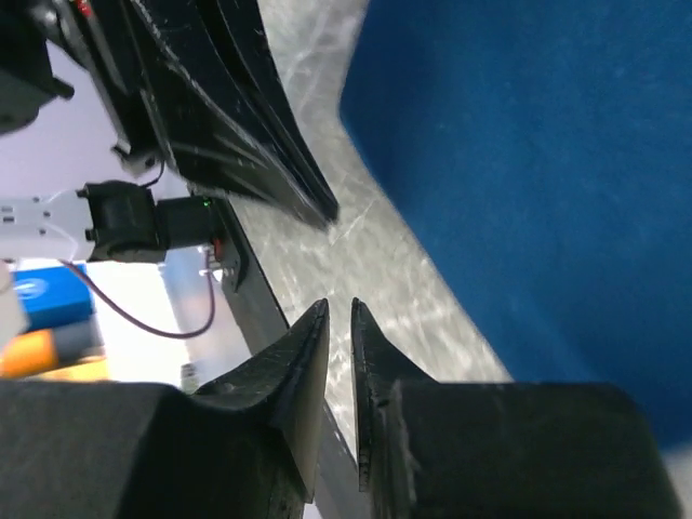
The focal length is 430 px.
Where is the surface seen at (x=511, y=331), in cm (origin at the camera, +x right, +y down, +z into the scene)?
(6.9, 3.3, 18.6)

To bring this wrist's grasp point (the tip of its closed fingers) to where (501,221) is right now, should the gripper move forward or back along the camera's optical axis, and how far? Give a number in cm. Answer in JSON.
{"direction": "forward", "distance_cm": 2.8}

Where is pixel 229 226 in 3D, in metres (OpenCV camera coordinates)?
(-0.147, -0.036, 0.500)

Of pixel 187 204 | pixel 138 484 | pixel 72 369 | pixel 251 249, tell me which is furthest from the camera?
pixel 72 369

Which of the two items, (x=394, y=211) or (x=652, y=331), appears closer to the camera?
(x=652, y=331)

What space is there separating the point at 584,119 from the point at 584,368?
0.297 ft

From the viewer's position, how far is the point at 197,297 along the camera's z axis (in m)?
0.727

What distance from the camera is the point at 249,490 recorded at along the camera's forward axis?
0.062 m

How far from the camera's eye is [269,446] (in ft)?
0.237

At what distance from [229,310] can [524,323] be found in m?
0.461

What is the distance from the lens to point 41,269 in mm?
2527

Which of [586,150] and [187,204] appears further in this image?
[187,204]

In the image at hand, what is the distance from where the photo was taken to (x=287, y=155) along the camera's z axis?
18.4 cm

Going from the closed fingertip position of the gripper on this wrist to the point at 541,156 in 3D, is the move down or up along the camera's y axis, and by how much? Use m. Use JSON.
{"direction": "up", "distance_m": 0.056}

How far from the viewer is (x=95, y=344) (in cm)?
236.1

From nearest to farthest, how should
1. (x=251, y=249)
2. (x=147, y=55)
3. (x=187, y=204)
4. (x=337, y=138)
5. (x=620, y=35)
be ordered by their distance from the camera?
1. (x=620, y=35)
2. (x=147, y=55)
3. (x=337, y=138)
4. (x=251, y=249)
5. (x=187, y=204)

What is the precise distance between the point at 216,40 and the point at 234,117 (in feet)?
0.103

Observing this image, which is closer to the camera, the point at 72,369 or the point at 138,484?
the point at 138,484

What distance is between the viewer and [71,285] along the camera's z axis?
2.496m

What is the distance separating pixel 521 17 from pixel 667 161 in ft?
0.235

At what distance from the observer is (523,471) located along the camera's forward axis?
0.098ft

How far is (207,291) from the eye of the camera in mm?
657

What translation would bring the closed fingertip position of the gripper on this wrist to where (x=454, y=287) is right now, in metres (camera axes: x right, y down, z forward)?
(0.055, -0.004, 0.064)

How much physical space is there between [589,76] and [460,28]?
0.197ft

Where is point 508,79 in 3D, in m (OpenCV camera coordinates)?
(0.059, -0.068, 0.162)

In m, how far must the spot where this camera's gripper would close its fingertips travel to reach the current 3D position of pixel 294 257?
0.235

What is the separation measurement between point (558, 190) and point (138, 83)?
168 mm
